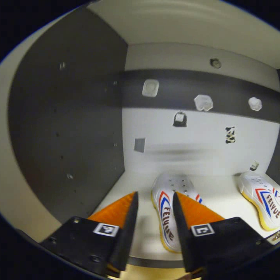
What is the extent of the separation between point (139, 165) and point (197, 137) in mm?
168

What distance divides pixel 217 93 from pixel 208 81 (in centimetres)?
3.8

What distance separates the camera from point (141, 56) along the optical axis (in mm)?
231

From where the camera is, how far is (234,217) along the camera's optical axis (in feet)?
0.466

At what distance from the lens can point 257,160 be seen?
0.775 feet

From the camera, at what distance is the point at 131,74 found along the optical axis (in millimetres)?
250

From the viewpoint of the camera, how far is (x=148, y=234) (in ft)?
0.477

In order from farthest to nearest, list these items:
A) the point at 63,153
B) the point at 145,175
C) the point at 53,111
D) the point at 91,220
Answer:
the point at 145,175 > the point at 63,153 > the point at 53,111 > the point at 91,220

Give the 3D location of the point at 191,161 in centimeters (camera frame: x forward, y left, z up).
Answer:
(28.3, -12.7, -6.2)

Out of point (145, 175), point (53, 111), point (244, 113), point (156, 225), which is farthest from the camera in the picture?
point (145, 175)

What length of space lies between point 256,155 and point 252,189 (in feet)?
0.449

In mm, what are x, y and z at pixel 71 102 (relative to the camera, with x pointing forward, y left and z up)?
(134, 88, 53)

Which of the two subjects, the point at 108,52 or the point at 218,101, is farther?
the point at 218,101

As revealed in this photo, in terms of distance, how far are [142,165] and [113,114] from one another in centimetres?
16.2

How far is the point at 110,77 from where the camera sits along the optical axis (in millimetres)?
210

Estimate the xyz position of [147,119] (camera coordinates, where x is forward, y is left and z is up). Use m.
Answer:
(0.275, -0.017, 0.051)

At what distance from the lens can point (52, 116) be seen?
4.25 inches

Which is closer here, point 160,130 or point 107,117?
point 107,117

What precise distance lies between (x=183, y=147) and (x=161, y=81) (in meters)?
0.179

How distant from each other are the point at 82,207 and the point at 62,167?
87mm

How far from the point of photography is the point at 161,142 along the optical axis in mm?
285

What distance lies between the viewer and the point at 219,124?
0.240m

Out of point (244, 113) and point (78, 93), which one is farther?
point (244, 113)
